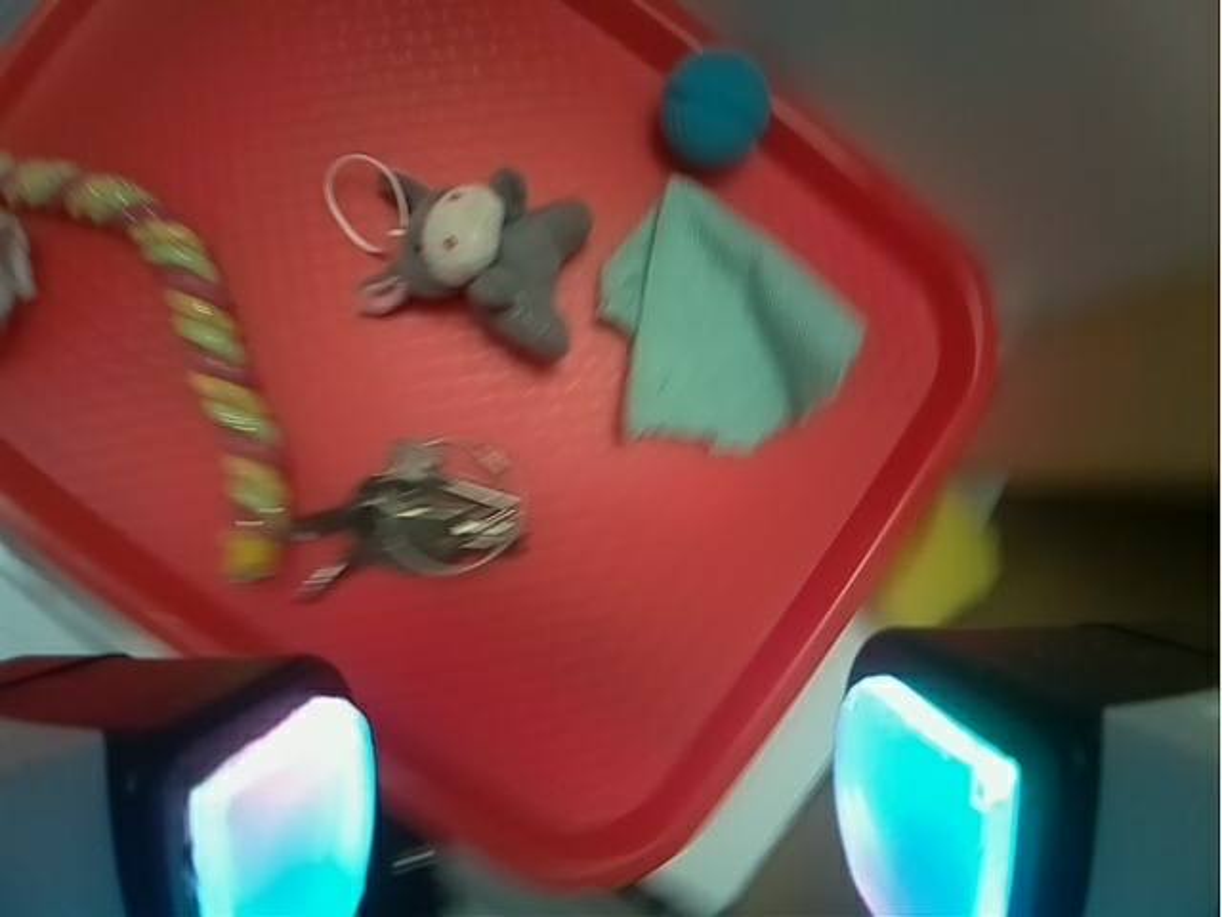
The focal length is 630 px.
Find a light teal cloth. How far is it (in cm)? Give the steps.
Pixel: (745, 342)
Endpoints: (606, 266), (803, 418)
Apparent size = √((803 - 606)² + (418 - 266)²) = 249 px
True size ≈ 10.0 cm
Depth = focal length × true size / apparent size = 630 × 10.0 / 249 = 25.3 cm
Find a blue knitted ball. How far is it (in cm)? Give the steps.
Pixel: (715, 96)
Endpoints: (716, 52), (716, 167)
Apparent size = 167 - 52 = 115 px
True size ≈ 4.0 cm
Depth = focal length × true size / apparent size = 630 × 4.0 / 115 = 21.9 cm
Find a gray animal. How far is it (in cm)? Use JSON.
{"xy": [472, 237], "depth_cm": 19.9}
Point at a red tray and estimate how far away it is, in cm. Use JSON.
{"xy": [569, 698], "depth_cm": 25.1}
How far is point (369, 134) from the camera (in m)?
0.239
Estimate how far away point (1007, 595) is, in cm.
24.4
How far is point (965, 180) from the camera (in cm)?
24.3
